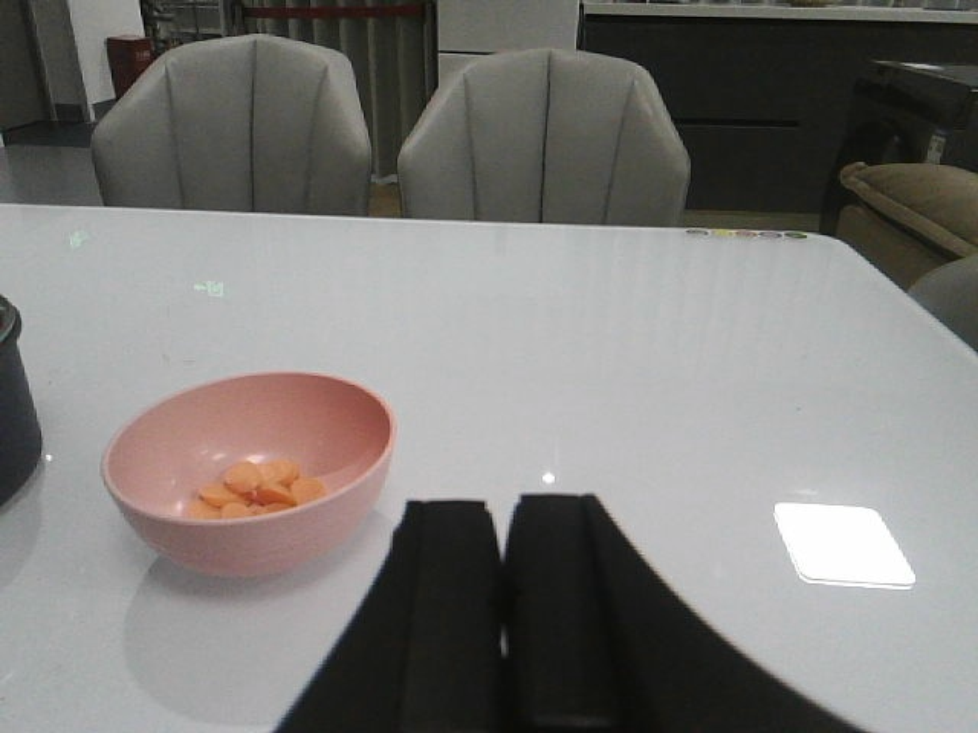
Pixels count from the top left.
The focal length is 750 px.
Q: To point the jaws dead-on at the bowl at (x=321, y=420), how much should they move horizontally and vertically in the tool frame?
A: left by 9.6 centimeters, down by 11.5 centimeters
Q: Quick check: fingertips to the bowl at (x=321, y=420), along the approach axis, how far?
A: roughly 28.2 centimeters
